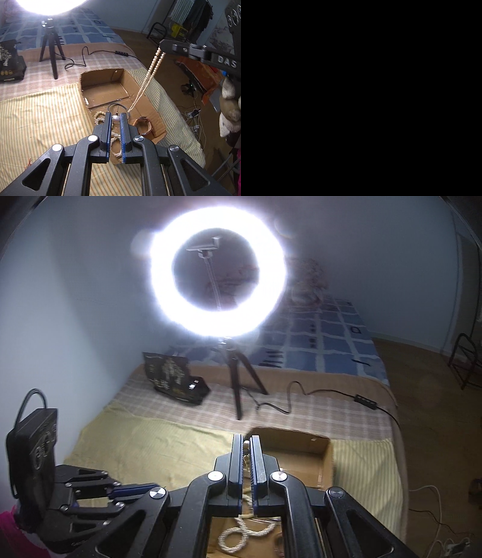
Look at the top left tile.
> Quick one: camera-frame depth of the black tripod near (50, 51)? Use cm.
29.7 centimetres.
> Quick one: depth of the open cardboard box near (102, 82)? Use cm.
39.2 centimetres.
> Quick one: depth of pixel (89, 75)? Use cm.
33.7 centimetres.
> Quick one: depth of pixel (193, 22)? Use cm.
150.4 centimetres.
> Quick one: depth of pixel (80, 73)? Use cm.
40.2 centimetres.
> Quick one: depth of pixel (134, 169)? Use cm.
26.4 centimetres.
